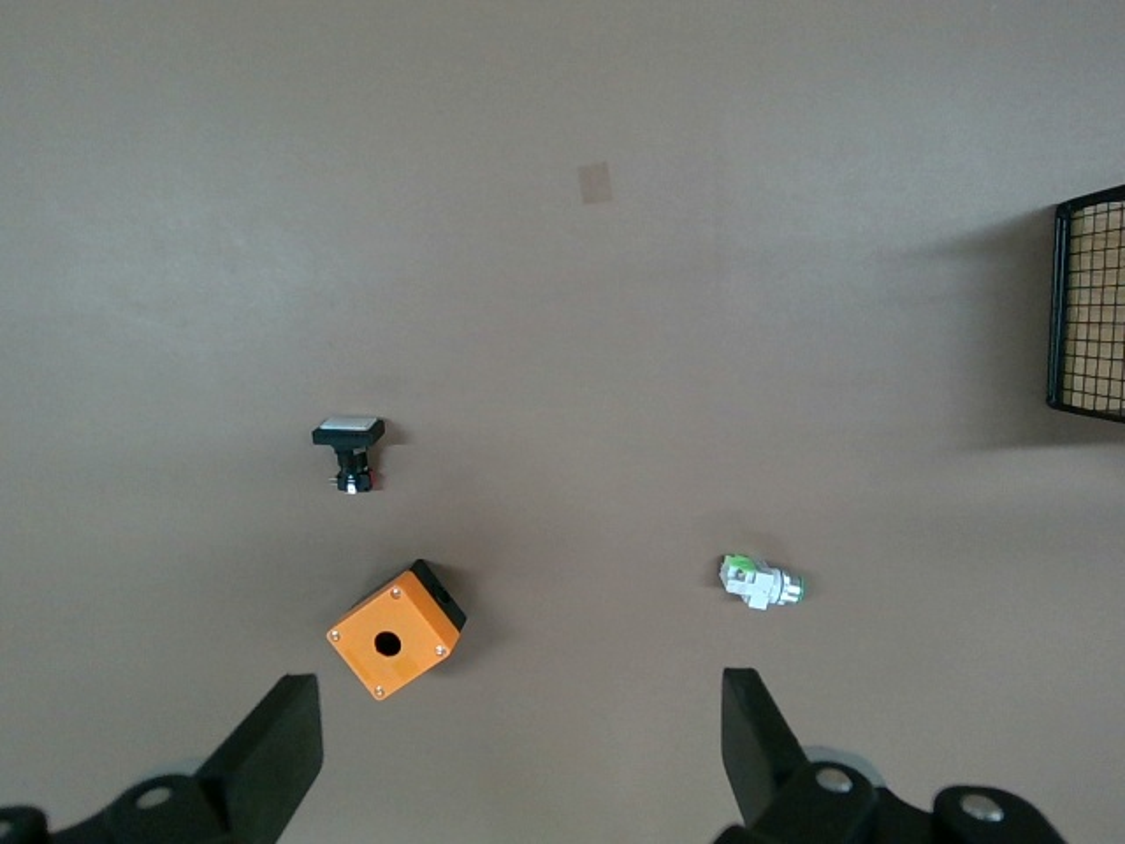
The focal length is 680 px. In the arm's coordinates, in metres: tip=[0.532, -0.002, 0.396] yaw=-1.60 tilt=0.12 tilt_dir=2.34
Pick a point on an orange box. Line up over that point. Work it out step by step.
Orange box: pixel (399, 632)
Where the gripper would land: (596, 420)
Gap right in the image ~ -0.154 m
Gap up in the image ~ -0.156 m
Image right, in the arm's axes = (cos(yaw), sin(yaw)) = (cos(-1.60), sin(-1.60)) = (-0.029, -1.000)
Image up, in the arm's axes = (-sin(yaw), cos(yaw)) = (1.000, -0.029)
Move = gap right * image right + gap up * image up = -0.154 * (-0.029, -1.000) + (-0.156) * (1.000, -0.029) = (-0.152, 0.159) m
New position = tip + move = (0.532, -0.002) + (-0.152, 0.159) = (0.380, 0.157) m
Length of the move = sqrt((-0.152)**2 + 0.159**2) = 0.220 m
Lined up already (within 0.02 m)? 0.220 >= 0.02, so no
